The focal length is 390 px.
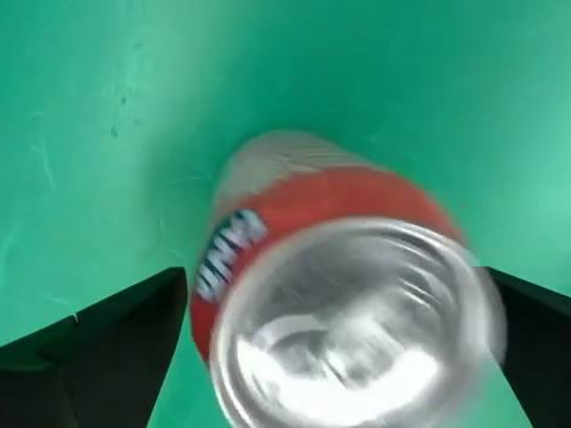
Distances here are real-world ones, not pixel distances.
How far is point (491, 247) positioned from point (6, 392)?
21.8 cm

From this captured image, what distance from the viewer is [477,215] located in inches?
7.90

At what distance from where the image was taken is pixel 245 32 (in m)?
0.161

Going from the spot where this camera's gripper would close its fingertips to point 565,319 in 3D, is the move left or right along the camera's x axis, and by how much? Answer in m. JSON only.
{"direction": "right", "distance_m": 0.042}

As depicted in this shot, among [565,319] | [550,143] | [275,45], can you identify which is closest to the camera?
[565,319]

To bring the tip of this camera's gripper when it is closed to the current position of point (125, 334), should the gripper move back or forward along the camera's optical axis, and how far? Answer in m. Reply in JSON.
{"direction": "back", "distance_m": 0.033}

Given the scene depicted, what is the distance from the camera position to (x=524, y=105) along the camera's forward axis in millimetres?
186

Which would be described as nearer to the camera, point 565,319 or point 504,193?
point 565,319

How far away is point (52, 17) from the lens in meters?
0.151

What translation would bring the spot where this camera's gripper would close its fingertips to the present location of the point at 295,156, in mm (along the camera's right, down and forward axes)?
(-8, -45, 55)

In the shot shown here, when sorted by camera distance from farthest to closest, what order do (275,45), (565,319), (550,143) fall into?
(550,143)
(275,45)
(565,319)

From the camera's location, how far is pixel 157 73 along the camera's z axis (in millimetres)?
161

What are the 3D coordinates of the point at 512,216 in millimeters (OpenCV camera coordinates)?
(122, 2, 203)

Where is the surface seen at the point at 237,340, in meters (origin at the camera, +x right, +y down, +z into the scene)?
(-0.011, 0.029, 0.088)

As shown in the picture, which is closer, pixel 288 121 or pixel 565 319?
pixel 565 319

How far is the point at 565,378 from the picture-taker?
0.073 meters

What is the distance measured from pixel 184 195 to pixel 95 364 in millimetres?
117

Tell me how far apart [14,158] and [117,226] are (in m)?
0.049

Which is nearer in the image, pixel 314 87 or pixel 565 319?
pixel 565 319

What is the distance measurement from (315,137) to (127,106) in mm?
82

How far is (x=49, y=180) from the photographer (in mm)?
168

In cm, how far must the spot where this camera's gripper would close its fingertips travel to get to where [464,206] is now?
12.3

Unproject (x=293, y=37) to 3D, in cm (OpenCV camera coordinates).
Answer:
(0.3, -7.5, 16.4)

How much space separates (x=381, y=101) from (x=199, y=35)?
3.32 inches

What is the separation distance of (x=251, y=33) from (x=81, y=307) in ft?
0.492

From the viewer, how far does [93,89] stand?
0.525 feet

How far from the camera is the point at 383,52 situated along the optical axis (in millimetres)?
170
